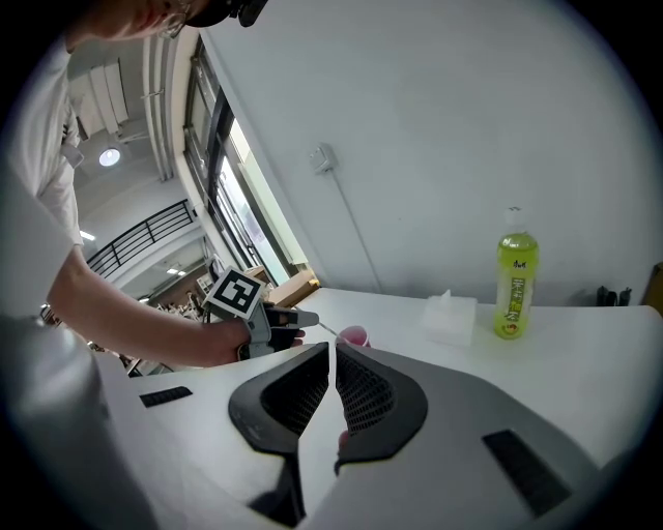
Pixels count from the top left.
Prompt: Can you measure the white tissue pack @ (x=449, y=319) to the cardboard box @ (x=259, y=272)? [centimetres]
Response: I get 157.6 centimetres.

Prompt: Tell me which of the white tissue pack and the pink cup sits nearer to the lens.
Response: The white tissue pack is nearer the lens.

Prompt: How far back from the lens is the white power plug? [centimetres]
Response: Roughly 46.9 centimetres from the viewpoint.

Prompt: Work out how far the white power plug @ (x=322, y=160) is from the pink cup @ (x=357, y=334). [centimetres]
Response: Approximately 53.1 centimetres.

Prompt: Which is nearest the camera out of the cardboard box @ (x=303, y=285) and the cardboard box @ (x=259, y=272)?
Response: That's the cardboard box @ (x=303, y=285).

